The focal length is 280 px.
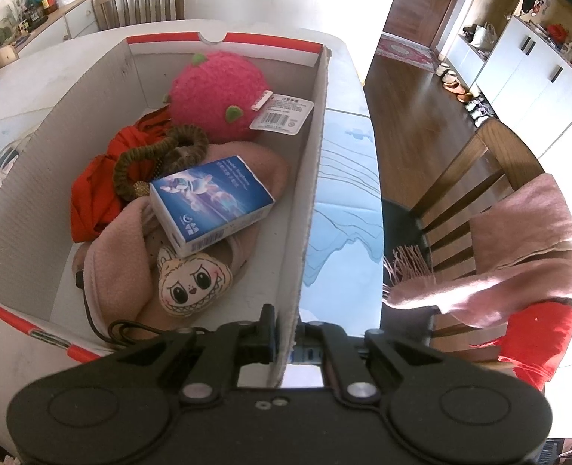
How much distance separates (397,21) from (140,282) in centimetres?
310.3

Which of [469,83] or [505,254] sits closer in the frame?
[505,254]

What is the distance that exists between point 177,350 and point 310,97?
0.266 meters

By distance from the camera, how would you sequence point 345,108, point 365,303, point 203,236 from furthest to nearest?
point 345,108
point 365,303
point 203,236

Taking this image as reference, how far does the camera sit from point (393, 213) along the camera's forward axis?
65.1cm

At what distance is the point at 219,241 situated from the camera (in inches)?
7.73

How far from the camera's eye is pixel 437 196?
1.978ft

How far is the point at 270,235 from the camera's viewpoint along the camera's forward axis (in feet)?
0.776

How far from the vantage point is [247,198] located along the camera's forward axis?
19.4cm

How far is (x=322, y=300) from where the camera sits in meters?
0.222

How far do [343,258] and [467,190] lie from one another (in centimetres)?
144.8

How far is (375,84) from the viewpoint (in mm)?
1661

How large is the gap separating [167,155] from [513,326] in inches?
18.29

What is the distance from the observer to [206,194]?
0.180 meters

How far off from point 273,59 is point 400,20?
9.528 feet

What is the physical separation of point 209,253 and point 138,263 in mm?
51

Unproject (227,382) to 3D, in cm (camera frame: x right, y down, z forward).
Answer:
(-1.4, 3.6, 6.0)

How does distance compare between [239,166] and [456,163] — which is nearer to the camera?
[239,166]

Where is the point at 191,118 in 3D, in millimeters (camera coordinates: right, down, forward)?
(-78, -97, 211)

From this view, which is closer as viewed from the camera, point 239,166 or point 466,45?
point 239,166

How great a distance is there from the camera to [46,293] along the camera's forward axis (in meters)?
0.171

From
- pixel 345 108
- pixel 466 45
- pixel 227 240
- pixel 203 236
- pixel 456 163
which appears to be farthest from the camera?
pixel 466 45

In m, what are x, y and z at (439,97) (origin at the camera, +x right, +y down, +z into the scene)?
(1.205, -1.081, 1.772)
